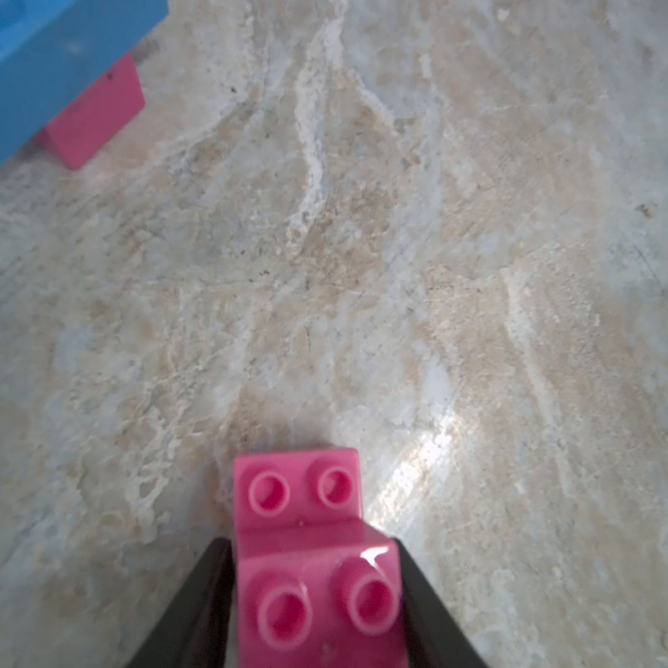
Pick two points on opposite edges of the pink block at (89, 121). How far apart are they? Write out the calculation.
Actual size ≈ 3.3 cm
Opposite edges: (55, 154), (137, 76)
Size in the image = √((137 − 55)² + (154 − 76)²) = 113 px
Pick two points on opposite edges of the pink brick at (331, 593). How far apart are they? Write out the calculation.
Actual size ≈ 2.9 cm
Opposite edges: (238, 596), (401, 592)
Size in the image = √((401 − 238)² + (596 − 592)²) = 163 px
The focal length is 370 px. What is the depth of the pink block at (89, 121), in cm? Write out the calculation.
Depth = focal length × actual size / size in the image = 370 × 3.3 / 113 = 10.8 cm
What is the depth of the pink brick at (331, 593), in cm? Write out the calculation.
Depth = focal length × actual size / size in the image = 370 × 2.9 / 163 = 6.6 cm
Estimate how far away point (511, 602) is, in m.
0.115
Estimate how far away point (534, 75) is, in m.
0.162
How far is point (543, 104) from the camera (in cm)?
15.9
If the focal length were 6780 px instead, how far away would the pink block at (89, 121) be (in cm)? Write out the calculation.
Depth = focal length × actual size / size in the image = 6780 × 3.3 / 113 = 198.0 cm
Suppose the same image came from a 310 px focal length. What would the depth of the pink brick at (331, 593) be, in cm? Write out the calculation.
Depth = focal length × actual size / size in the image = 310 × 2.9 / 163 = 5.5 cm
